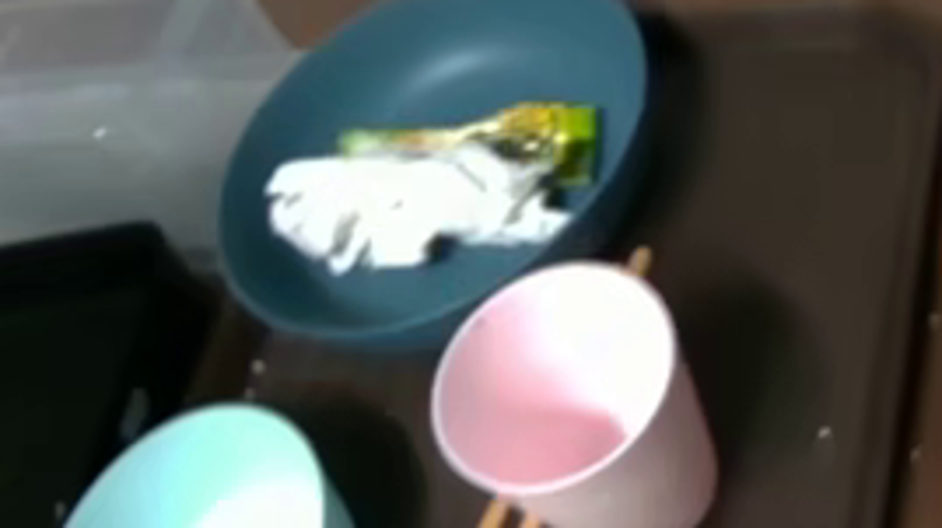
**Question:** Is the right half of the image free of the part of the light-blue bowl near (225, 452)?
**Answer:** yes

**Question:** If this photo were printed mirror-reversed across a two-page spread, which page would the light-blue bowl near (225, 452) be on, right or left?
**Answer:** right

